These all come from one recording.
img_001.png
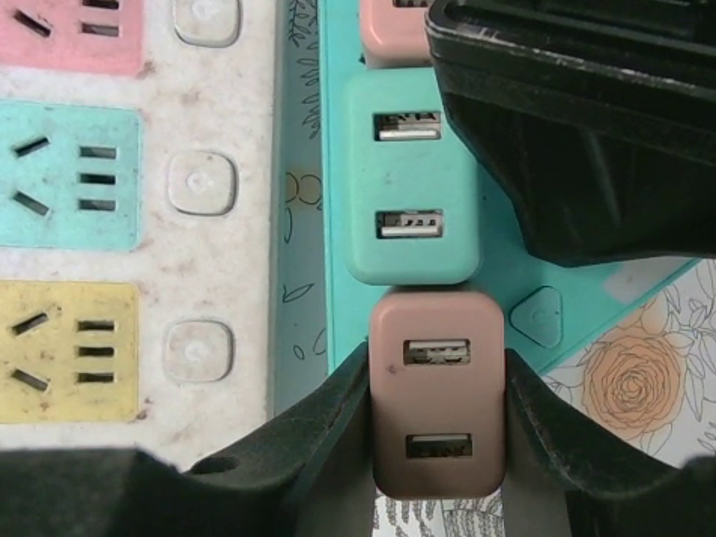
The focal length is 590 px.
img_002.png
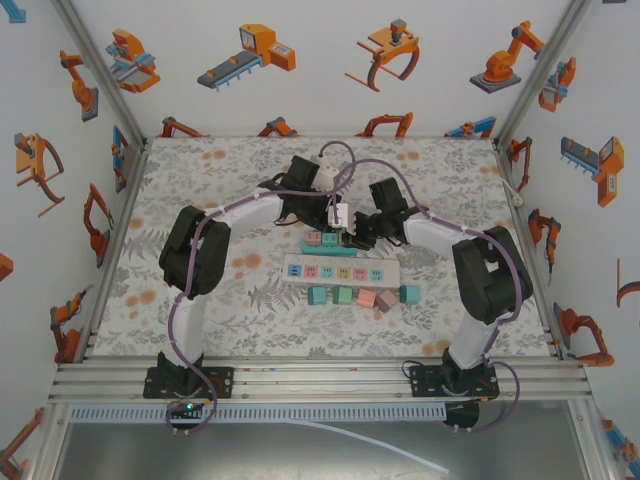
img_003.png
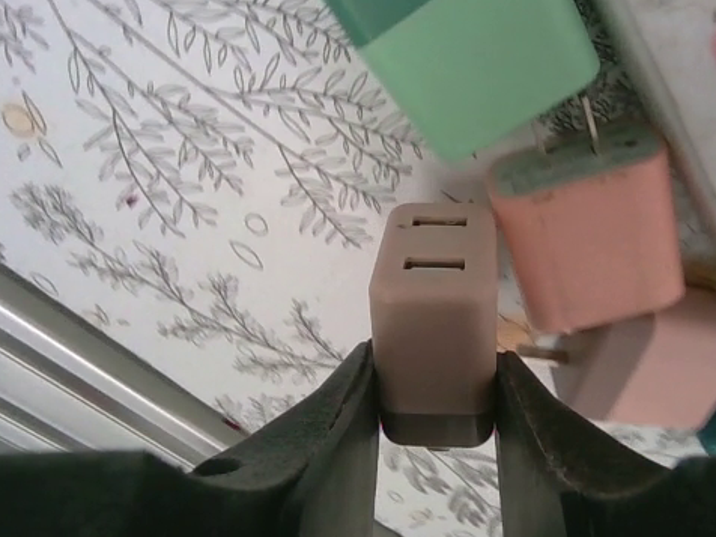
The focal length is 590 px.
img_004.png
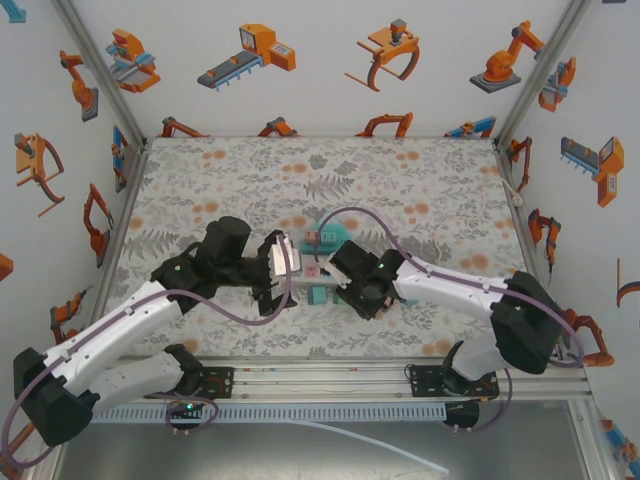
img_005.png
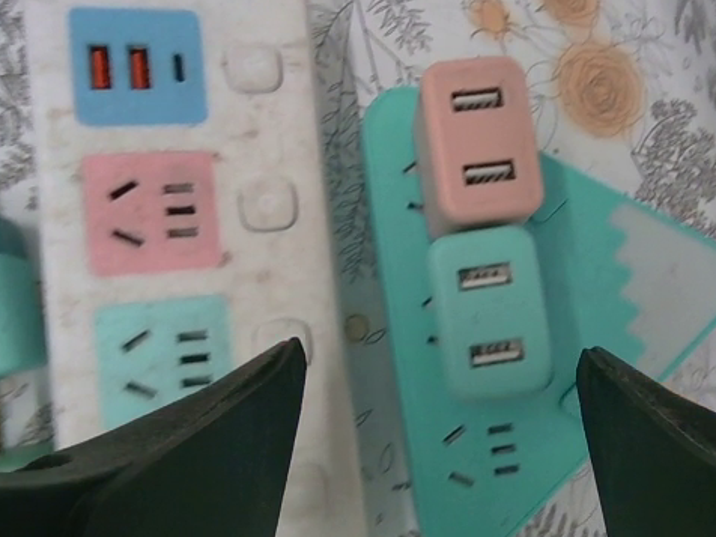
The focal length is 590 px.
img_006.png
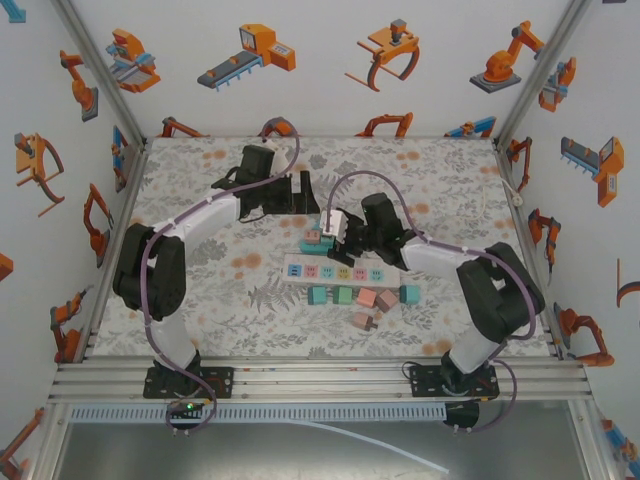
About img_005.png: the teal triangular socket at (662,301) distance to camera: 0.190 meters
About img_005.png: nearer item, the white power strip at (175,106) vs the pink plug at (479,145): the pink plug
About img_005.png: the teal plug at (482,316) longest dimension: 0.039 meters
